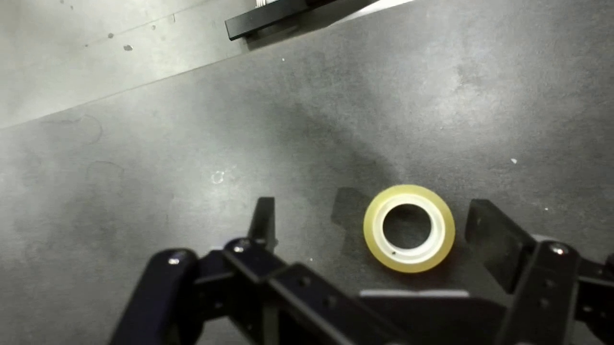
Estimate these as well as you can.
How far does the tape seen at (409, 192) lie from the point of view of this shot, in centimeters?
The camera is 18.6 centimeters from the tape seen at (409, 192).
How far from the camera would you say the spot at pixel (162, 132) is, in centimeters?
The depth is 23.2 centimeters.
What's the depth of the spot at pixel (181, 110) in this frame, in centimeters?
Around 23.0 centimeters.
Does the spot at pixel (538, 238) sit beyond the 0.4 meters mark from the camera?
no
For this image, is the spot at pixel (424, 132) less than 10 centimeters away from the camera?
no
